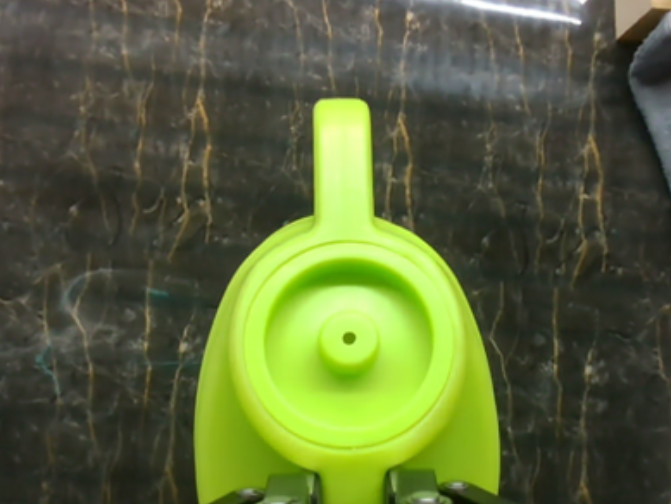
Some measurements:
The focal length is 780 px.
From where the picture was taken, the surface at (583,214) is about fifty-nine centimetres away.
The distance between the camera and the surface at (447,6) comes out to sixty centimetres.
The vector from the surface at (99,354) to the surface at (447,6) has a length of thirty-six centimetres.
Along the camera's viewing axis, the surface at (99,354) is fifty-four centimetres out.
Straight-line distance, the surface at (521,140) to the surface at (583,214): seven centimetres.
